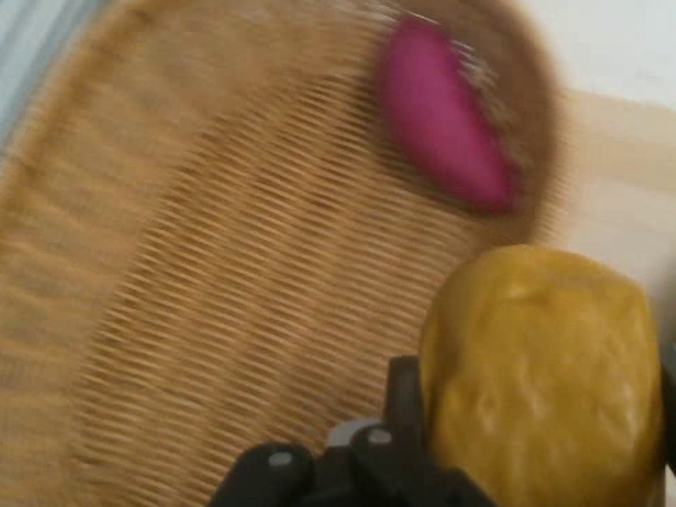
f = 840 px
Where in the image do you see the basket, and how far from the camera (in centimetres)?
(184, 268), 44 centimeters

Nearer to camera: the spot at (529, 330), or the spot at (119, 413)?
the spot at (529, 330)

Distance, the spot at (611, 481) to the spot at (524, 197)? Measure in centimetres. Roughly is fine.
roughly 26 centimeters

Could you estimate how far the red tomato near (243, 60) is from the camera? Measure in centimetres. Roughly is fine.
I'd need a view that shows the red tomato, and this one doesn't.

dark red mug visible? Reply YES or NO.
NO

